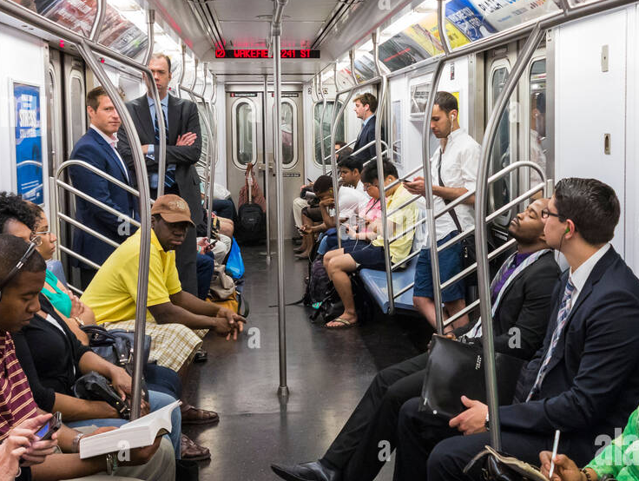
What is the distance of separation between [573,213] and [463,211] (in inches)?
126

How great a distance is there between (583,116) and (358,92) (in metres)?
9.39

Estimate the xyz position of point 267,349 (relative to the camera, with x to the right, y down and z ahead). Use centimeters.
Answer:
(-38, 81, 678)

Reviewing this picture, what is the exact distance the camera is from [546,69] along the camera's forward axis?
532 centimetres

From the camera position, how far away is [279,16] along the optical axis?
4.86m

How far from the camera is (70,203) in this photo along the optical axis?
285 inches

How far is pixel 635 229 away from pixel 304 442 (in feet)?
6.35

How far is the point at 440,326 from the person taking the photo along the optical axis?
3823 millimetres

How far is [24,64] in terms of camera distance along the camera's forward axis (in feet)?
19.9

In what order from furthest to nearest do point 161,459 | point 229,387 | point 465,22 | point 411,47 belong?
point 411,47 > point 465,22 > point 229,387 > point 161,459

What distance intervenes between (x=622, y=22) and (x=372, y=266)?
153 inches

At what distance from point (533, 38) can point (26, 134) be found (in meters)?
4.15

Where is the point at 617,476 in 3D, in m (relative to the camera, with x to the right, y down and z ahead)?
(0.87, 0.69, 2.58)

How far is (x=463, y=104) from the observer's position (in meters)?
7.64

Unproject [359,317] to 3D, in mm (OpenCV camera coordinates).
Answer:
(350, 661, 7819)

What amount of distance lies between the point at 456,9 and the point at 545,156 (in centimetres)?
183

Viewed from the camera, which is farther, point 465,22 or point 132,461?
point 465,22

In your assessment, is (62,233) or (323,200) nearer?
(62,233)

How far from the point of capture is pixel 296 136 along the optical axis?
15240 mm

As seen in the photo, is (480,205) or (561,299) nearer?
(480,205)

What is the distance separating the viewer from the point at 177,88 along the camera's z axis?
9148mm

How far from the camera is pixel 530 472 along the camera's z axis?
2355 millimetres

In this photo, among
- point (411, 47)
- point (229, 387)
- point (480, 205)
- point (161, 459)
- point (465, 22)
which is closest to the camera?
point (480, 205)
